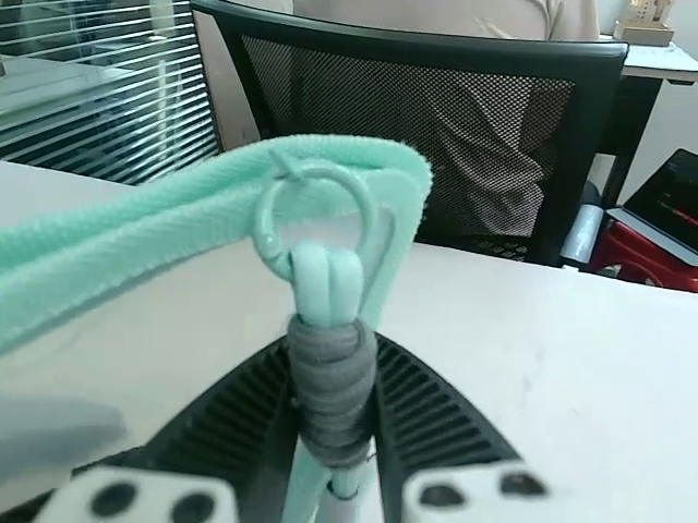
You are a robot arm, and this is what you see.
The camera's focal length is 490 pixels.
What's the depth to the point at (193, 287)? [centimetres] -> Approximately 39.9 centimetres.
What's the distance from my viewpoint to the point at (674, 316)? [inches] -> That's 15.5 inches.
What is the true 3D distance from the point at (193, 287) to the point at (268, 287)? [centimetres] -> Approximately 6.0 centimetres.
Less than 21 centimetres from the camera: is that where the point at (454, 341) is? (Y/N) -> N
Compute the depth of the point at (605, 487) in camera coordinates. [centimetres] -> Its depth is about 27.3 centimetres.
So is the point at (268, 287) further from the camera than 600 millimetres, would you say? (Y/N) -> N
